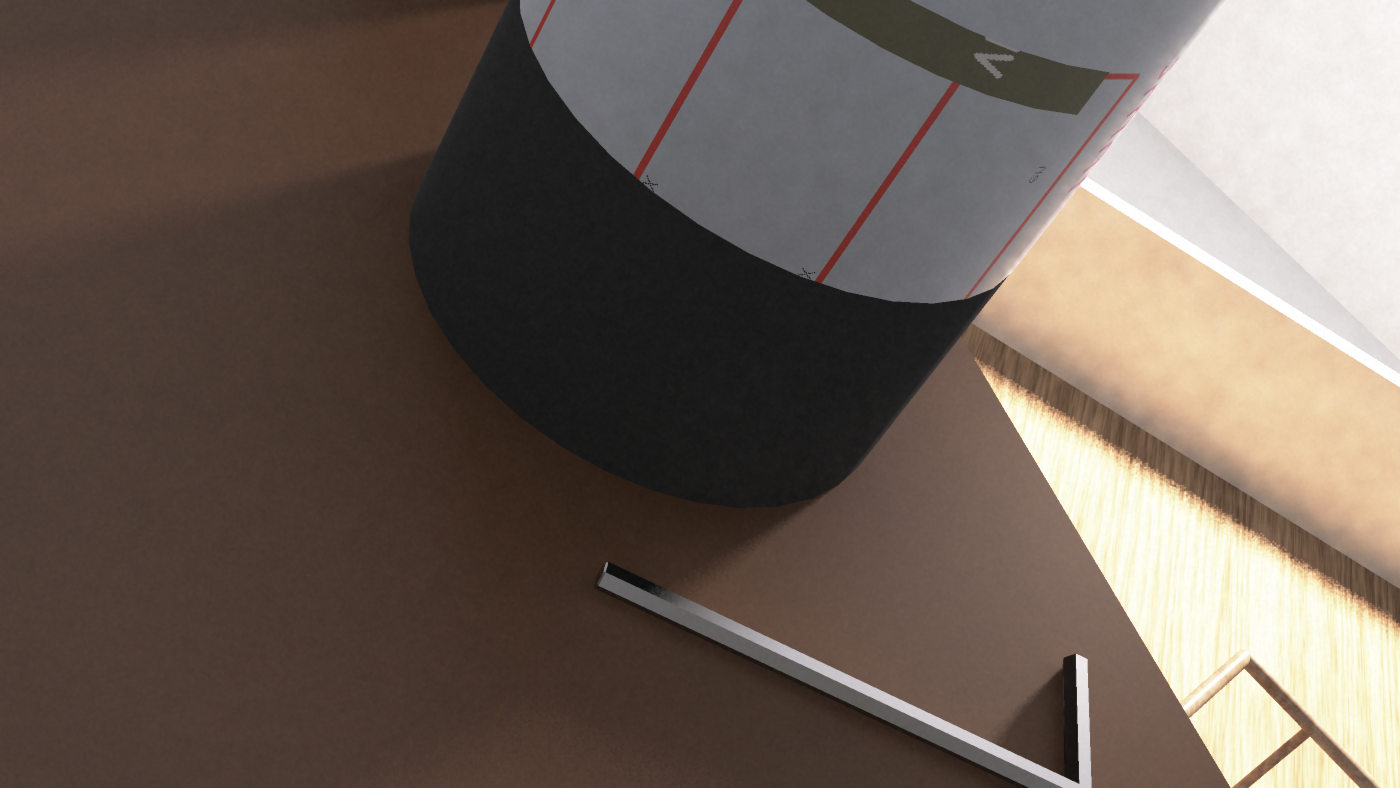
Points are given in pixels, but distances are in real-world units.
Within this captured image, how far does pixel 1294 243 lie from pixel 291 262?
3908mm

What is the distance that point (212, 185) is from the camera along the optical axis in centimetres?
23.2

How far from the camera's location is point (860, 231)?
0.664 feet

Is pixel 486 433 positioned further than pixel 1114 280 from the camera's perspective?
No

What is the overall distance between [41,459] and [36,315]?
0.86 inches

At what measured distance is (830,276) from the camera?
20.7 centimetres

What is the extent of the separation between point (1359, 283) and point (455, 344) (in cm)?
386.4

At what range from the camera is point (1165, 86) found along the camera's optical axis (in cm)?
399.5

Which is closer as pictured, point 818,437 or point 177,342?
point 177,342

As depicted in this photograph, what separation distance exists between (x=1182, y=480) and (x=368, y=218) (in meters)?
1.34

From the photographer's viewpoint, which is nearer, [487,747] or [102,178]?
[487,747]

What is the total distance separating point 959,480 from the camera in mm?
264

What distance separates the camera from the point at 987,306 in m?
1.50

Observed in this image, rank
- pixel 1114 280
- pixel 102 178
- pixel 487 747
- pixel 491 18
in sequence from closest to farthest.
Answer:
pixel 487 747 → pixel 102 178 → pixel 491 18 → pixel 1114 280

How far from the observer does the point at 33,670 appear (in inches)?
6.74

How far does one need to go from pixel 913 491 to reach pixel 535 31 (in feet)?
0.29

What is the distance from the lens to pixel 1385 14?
3644 mm

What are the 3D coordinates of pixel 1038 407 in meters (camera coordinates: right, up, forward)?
(0.283, -0.011, 1.474)

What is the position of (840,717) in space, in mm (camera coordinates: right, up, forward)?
(17, -40, 218)

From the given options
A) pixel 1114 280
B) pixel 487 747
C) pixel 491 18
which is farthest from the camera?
pixel 1114 280

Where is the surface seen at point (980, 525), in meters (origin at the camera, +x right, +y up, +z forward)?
(0.041, -0.019, 0.259)

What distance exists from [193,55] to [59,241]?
47 mm

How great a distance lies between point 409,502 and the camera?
20.9 cm
